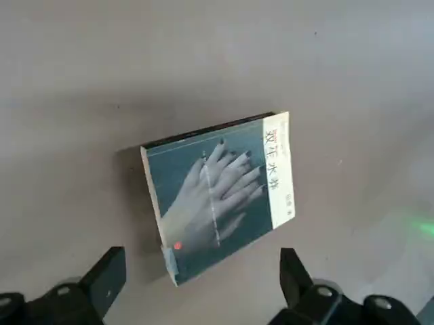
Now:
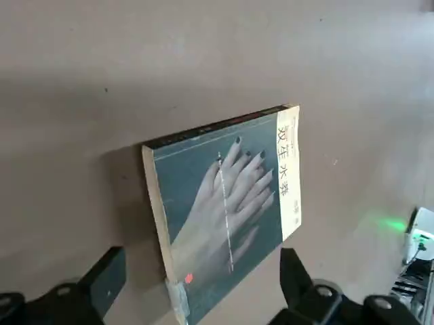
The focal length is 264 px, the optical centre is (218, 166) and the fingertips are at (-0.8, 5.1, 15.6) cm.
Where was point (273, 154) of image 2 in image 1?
[260, 153]
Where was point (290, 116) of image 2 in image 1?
[278, 121]
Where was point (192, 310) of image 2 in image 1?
[181, 270]
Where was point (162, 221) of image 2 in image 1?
[155, 201]
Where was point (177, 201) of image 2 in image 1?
[167, 186]
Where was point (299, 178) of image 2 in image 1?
[291, 175]
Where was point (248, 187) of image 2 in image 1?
[234, 180]
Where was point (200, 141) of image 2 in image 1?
[186, 142]
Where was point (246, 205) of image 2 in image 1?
[232, 194]
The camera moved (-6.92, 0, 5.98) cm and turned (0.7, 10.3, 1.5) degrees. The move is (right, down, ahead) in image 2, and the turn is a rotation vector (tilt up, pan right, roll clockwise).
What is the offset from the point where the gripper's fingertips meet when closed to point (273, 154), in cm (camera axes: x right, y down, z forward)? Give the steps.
Same point in image 1: (260, 153)
Lens distortion: small
With the camera's turn undone = (260, 153) rotated by (-0.7, -10.3, -1.5) degrees = (212, 156)
Shift in x = 212 - 273 = -61 px
Pixels from centre = 212 - 218 = -6 px
Depth = (focal length · move right - pixels from centre · move ahead) / shift = (264 · (-6.92) - (-6) · 5.98) / (-61) = (-1826.88 - (-35.88)) / (-61) = -1791 / (-61) = 29.4 cm
Right of the camera = (x - centre x) · depth / focal length = (273 - 218) · 29.4 / 264 = 6.1 cm
Down from the camera = (y - centre y) · depth / focal length = (154 - 166) · 29.4 / 264 = -1.3 cm
Offset = (right, down, depth) - fingertips = (6.1, -1.3, 29.4) - (-0.8, 5.1, 15.6) = (6.9, -6.4, 13.8) cm
If I closed now, would that point be between the fingertips? no
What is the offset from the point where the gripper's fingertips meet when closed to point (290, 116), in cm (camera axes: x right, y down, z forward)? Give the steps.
Same point in image 1: (278, 121)
Lens distortion: small
With the camera's turn undone = (278, 121) rotated by (-0.7, -10.3, -1.5) degrees = (228, 124)
Shift in x = 228 - 290 = -62 px
Pixels from centre = 228 - 218 = 10 px
Depth = (focal length · move right - pixels from centre · move ahead) / shift = (264 · (-6.92) - 10 · 5.98) / (-62) = (-1826.88 - 59.8) / (-62) = -1886.68 / (-62) = 30.4 cm
Right of the camera = (x - centre x) · depth / focal length = (290 - 218) · 30.4 / 264 = 8.3 cm
Down from the camera = (y - centre y) · depth / focal length = (116 - 166) · 30.4 / 264 = -5.8 cm
Offset = (right, down, depth) - fingertips = (8.3, -5.8, 30.4) - (-0.8, 5.1, 15.6) = (9.1, -10.9, 14.8) cm
If I closed now, would that point be between the fingertips? no
